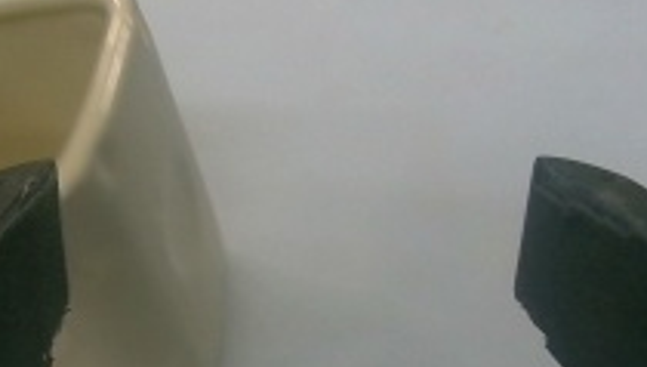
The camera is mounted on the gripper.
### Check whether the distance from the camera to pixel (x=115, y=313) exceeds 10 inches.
Nope.

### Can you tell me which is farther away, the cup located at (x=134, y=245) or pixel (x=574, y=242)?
That would be the cup located at (x=134, y=245).

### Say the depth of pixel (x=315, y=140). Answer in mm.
271 millimeters or so.

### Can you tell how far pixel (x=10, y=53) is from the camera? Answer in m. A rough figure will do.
That's 0.17 meters.

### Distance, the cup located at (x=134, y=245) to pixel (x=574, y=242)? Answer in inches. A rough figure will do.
I get 3 inches.

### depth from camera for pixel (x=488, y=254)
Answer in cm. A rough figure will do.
That's 23 centimeters.

